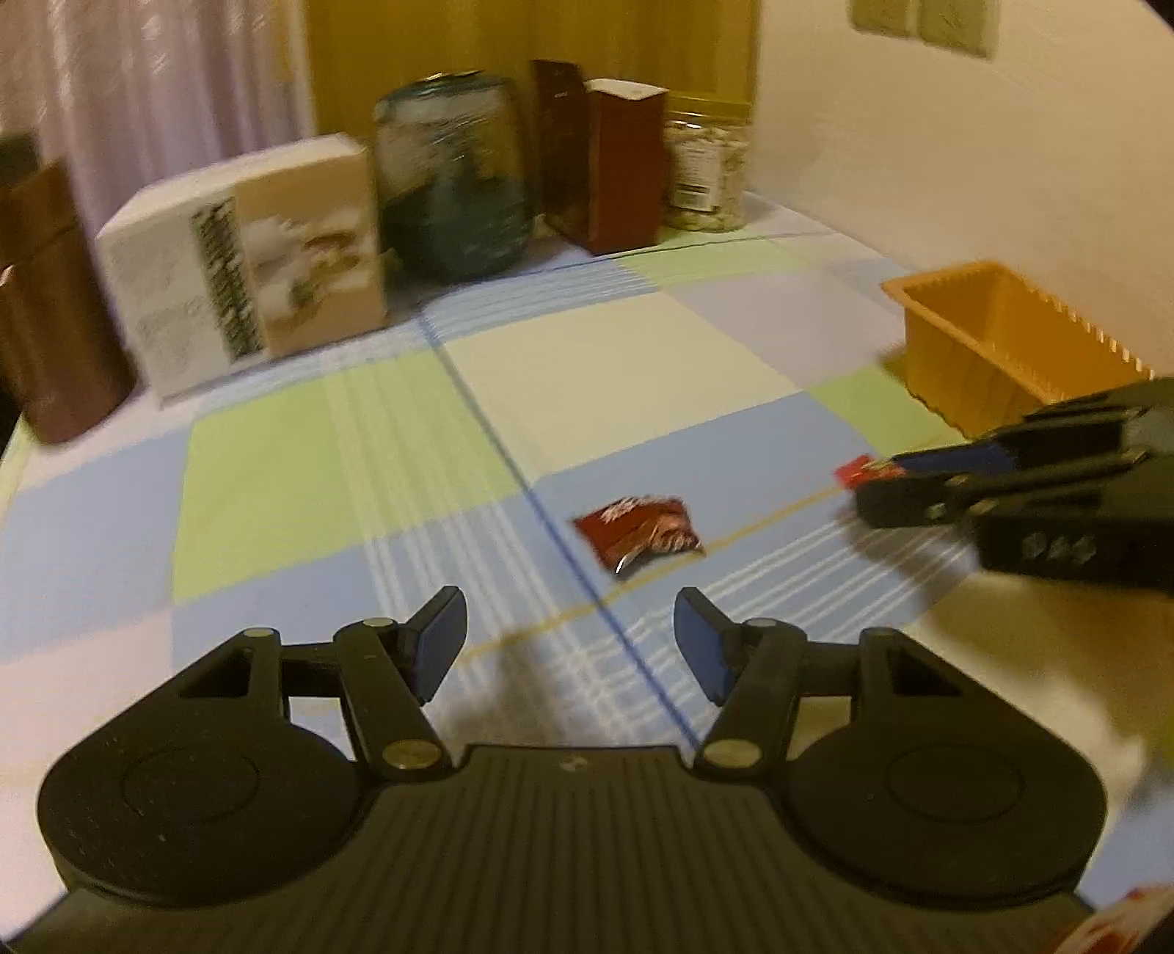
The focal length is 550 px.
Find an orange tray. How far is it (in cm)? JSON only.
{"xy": [1012, 336], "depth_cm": 33.4}
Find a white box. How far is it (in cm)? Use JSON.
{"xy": [242, 263], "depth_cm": 28.3}
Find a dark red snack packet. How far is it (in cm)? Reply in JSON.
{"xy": [633, 528], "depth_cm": 21.7}
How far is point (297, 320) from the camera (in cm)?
32.6
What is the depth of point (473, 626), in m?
0.198
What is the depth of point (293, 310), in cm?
32.0
